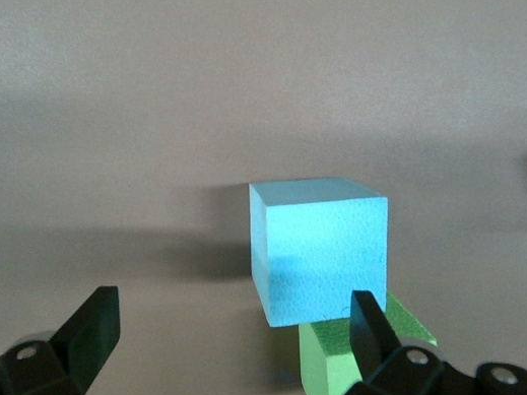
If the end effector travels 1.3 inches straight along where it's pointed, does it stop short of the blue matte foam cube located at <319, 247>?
No
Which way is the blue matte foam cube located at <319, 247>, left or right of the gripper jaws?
Right
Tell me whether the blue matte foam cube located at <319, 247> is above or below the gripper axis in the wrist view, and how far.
Up: 0.8 inches
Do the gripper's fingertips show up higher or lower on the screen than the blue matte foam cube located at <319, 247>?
Lower
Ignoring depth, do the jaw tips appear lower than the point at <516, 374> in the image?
No
